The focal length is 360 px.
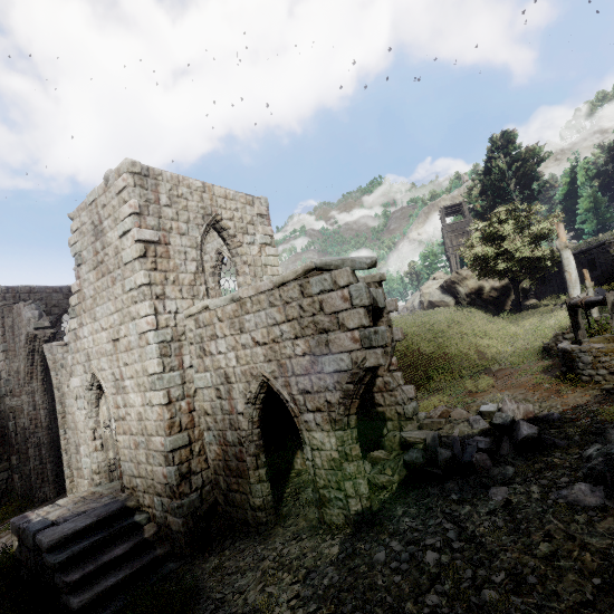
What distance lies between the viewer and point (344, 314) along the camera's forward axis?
286 inches

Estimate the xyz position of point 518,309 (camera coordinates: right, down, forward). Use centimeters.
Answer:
(1462, 20, 2524)

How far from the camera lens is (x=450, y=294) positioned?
35731mm

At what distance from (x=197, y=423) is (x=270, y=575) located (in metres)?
4.47

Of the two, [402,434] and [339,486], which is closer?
[339,486]

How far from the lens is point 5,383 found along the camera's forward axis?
668 inches

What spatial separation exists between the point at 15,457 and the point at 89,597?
1278cm

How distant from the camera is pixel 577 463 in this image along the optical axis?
21.6 feet

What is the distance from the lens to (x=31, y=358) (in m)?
15.9

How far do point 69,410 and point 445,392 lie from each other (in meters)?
14.2

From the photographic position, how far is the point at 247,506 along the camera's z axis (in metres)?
9.31

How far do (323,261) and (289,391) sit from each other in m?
3.10

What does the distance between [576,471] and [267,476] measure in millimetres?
6524

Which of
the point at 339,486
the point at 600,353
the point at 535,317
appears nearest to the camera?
the point at 339,486

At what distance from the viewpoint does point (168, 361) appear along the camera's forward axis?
9858 mm

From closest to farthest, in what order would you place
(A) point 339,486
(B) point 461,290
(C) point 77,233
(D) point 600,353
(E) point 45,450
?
(A) point 339,486
(D) point 600,353
(C) point 77,233
(E) point 45,450
(B) point 461,290

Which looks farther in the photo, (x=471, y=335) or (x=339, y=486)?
(x=471, y=335)

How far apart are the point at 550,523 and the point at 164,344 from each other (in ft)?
29.9

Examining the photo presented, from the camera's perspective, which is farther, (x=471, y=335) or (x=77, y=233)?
(x=471, y=335)

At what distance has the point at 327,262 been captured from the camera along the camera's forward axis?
745 cm

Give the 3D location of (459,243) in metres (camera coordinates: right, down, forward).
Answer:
(18.28, -7.58, 43.64)

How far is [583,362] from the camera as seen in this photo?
31.1ft

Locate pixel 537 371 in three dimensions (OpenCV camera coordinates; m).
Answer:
(7.32, 2.05, 11.61)
